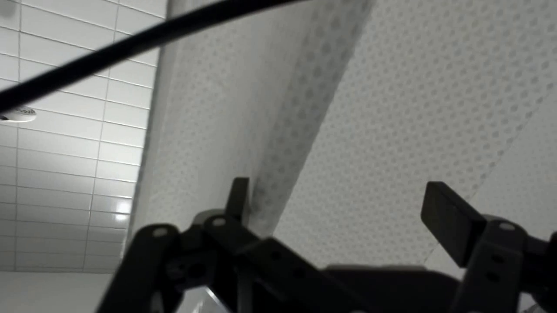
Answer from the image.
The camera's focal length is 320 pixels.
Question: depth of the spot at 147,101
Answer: around 1079 millimeters

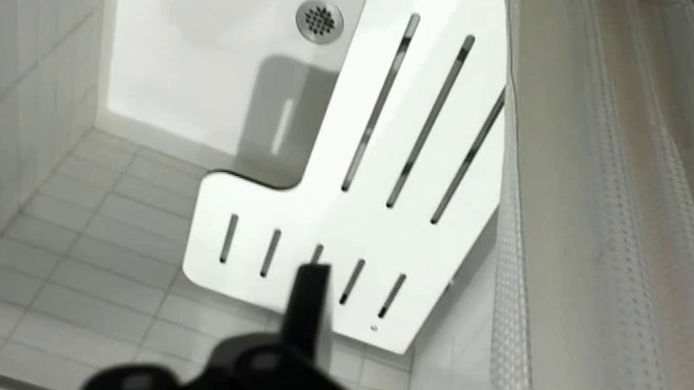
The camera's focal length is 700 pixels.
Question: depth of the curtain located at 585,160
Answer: around 607 millimeters

